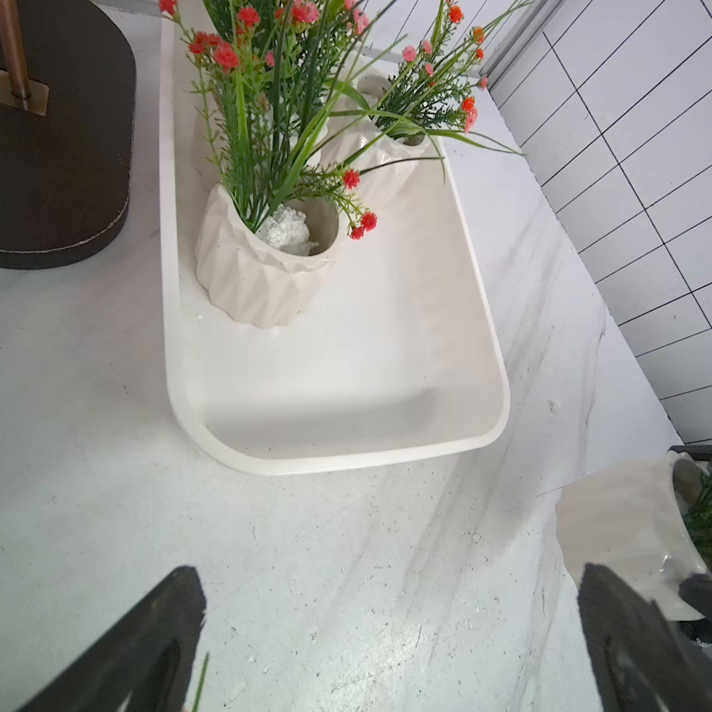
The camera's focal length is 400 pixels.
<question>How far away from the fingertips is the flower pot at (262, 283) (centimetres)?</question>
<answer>20.1 cm</answer>
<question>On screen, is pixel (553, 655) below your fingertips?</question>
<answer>yes</answer>
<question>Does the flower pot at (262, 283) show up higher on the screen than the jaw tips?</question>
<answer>yes</answer>
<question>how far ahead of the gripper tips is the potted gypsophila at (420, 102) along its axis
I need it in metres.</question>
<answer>0.311 m</answer>
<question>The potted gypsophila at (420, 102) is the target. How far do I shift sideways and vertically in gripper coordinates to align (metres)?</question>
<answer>right 0.033 m, then up 0.114 m</answer>
